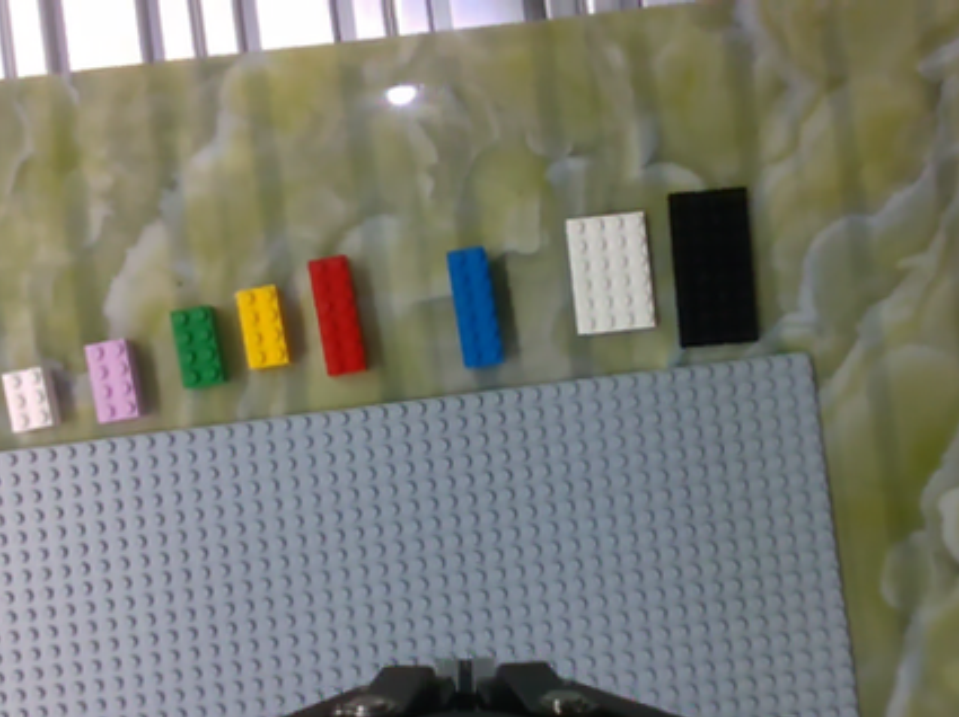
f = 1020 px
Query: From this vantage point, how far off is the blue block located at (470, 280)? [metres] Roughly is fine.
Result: The depth is 0.41 metres.
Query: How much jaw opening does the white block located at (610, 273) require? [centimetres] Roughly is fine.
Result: The white block located at (610, 273): about 3 centimetres.
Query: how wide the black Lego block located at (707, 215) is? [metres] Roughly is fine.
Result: About 0.03 metres across.
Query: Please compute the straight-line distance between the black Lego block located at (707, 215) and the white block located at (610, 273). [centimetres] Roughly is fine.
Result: Straight line: 5 centimetres.
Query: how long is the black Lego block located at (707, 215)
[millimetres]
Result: It measures roughly 62 millimetres.
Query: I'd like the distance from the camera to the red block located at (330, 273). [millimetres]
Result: Roughly 411 millimetres from the viewpoint.
